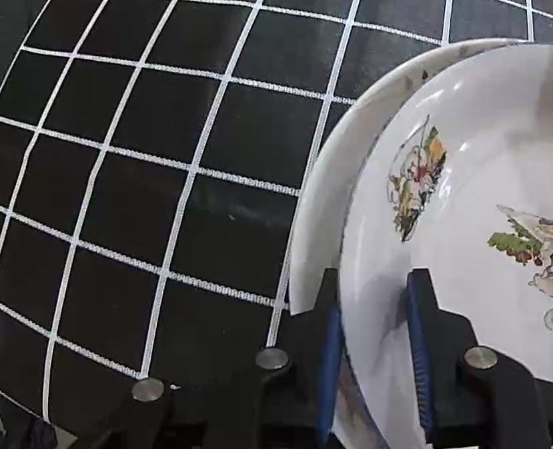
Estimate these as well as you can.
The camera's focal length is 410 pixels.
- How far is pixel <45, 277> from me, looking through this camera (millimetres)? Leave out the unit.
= 173
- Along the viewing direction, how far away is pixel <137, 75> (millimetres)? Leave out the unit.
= 190
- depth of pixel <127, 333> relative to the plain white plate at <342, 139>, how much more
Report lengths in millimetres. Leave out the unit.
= 42
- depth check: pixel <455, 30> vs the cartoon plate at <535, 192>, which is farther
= pixel <455, 30>
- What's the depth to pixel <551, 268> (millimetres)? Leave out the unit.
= 121
